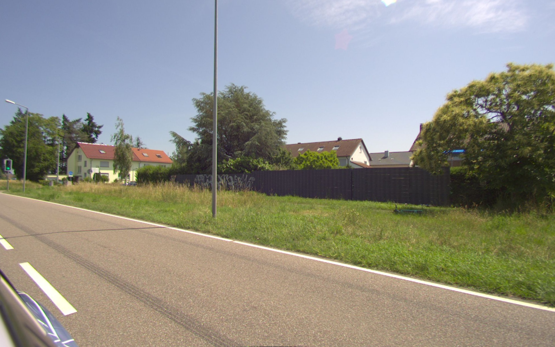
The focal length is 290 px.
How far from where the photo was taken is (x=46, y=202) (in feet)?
61.1

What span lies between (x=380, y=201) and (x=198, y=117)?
782 inches

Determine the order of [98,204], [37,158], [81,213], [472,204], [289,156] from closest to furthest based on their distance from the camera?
[81,213]
[472,204]
[98,204]
[289,156]
[37,158]

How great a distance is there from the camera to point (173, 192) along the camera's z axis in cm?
1779

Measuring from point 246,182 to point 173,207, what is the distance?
11765 mm

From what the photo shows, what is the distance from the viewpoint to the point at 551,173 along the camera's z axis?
10307 mm

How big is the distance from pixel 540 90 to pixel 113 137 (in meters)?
51.5

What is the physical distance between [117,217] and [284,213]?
22.1 ft

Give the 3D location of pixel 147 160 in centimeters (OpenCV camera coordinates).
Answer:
(-3418, -333, 7845)

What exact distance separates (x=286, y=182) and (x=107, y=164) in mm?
62717

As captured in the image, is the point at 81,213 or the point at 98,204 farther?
the point at 98,204

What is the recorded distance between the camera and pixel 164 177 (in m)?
34.3

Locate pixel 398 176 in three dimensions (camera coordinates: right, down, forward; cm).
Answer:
(715, 25, 1649)

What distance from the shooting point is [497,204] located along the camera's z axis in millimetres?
13448

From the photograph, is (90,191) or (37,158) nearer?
(90,191)

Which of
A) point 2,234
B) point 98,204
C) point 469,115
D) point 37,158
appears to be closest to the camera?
point 2,234

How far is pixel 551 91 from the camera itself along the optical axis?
29.6 feet

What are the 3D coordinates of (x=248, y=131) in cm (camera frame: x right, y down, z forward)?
(-244, -393, 2816)

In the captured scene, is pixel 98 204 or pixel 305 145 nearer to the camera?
pixel 98 204

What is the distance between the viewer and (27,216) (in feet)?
37.4

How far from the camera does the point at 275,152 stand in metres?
29.8

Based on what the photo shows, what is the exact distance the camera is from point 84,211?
13.6 m

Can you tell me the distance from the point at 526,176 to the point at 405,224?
662 cm
